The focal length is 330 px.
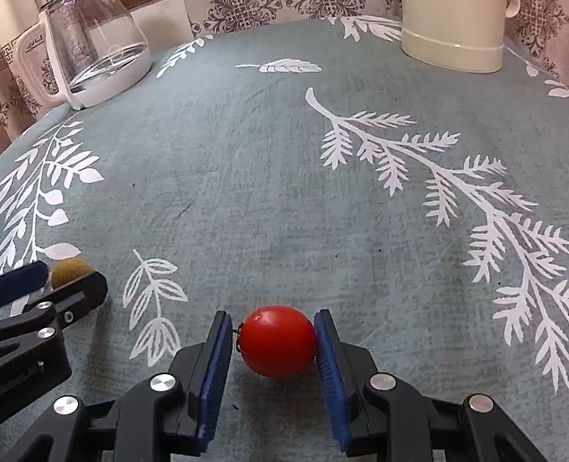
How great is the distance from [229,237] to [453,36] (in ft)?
0.982

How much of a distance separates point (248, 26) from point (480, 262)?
56.3 cm

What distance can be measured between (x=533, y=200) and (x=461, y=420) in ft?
0.507

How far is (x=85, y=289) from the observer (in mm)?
144

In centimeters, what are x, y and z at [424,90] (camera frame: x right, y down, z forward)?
(12.2, -12.2, 25.0)

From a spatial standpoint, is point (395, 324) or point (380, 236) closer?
point (395, 324)

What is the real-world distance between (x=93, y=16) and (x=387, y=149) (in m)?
0.451

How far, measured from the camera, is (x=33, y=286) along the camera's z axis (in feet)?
0.527

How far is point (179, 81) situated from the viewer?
0.359m

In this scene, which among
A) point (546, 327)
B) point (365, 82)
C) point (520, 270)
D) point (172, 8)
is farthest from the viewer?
point (172, 8)

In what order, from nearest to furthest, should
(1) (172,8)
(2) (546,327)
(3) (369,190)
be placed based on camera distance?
(2) (546,327) → (3) (369,190) → (1) (172,8)

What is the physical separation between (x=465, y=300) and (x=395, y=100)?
18.0cm

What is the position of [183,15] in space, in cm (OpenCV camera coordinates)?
(-19.4, -42.4, 52.5)

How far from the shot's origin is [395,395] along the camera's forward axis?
7.0 cm

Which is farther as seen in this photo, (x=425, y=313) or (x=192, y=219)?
(x=192, y=219)

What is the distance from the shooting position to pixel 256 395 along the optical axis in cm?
11.8

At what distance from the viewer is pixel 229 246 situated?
172 mm

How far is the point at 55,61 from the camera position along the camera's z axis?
0.344 meters

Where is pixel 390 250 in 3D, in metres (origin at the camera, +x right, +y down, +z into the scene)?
(0.051, 0.009, 0.152)

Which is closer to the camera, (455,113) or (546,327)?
(546,327)

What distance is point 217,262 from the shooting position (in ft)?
0.547

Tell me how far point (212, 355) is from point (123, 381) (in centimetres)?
7.4

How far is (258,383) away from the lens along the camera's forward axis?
122 mm
